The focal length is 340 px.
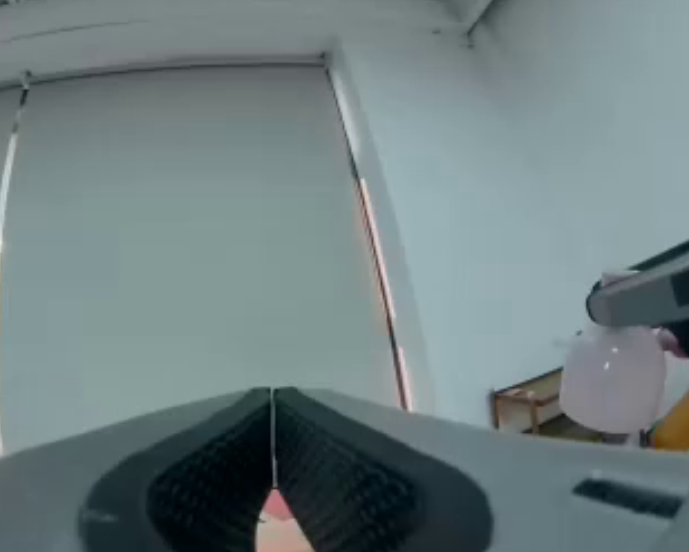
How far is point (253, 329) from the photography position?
1.35 meters

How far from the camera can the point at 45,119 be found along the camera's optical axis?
113.2 centimetres

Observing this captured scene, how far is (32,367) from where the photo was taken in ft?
3.24

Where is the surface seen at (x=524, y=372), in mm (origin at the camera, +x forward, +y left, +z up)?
(1545, -837, -452)

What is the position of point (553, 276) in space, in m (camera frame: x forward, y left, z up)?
(1.742, -1.109, -0.024)

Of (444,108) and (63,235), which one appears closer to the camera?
(63,235)

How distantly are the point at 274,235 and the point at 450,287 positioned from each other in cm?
79.6

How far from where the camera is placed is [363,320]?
1540 millimetres

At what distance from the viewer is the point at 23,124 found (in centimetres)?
108.3

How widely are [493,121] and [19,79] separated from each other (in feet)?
8.94

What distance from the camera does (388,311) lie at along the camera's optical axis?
1.59 metres

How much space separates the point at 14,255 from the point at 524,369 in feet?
7.67

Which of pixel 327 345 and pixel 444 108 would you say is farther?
pixel 444 108

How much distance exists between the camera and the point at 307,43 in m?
1.64

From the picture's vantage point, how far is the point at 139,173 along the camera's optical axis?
1281mm

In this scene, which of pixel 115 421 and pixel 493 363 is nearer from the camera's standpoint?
pixel 115 421

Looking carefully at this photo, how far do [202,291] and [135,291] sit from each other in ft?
0.92

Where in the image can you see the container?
[616,378]
